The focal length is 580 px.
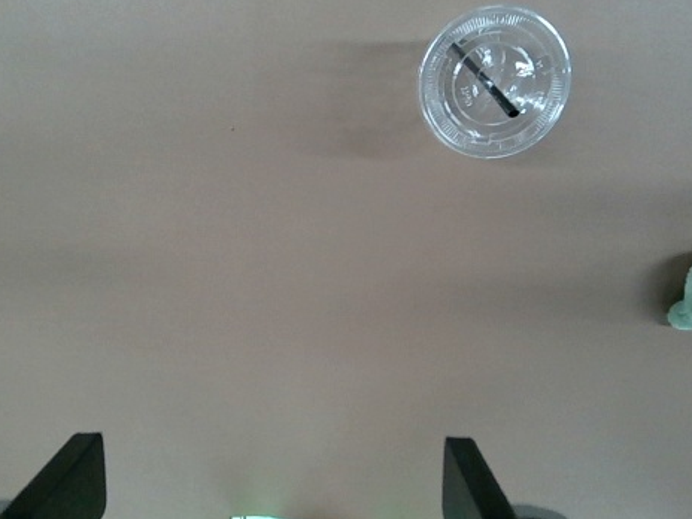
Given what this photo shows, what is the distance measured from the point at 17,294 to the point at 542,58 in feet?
1.830

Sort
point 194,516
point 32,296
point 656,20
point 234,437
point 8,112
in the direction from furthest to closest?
point 194,516, point 234,437, point 32,296, point 8,112, point 656,20

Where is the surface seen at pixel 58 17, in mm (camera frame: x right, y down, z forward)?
(-260, -219, 500)

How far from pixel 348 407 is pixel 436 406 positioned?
96 millimetres

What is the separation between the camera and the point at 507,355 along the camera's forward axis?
612 millimetres

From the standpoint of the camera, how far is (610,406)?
0.631m

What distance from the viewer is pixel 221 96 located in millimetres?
523

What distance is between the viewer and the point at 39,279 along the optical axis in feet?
1.953

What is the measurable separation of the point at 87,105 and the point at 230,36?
0.503 ft

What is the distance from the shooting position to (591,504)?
26.68 inches

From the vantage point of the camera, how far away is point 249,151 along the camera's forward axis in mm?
541

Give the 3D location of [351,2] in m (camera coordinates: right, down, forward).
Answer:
(0.004, -0.223, 0.491)

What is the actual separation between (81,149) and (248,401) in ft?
1.047

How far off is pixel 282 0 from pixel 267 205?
0.186 m

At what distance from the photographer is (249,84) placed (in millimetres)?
518

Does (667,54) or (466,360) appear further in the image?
(466,360)

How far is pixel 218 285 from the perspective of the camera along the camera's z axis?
59.2 cm

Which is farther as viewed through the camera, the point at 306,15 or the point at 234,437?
the point at 234,437

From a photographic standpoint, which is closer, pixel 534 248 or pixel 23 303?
pixel 534 248

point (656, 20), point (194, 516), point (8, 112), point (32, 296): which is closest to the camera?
point (656, 20)

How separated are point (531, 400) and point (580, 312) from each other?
0.112 metres

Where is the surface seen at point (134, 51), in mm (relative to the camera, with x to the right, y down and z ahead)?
(-193, -190, 510)

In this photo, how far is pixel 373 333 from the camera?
1.993ft
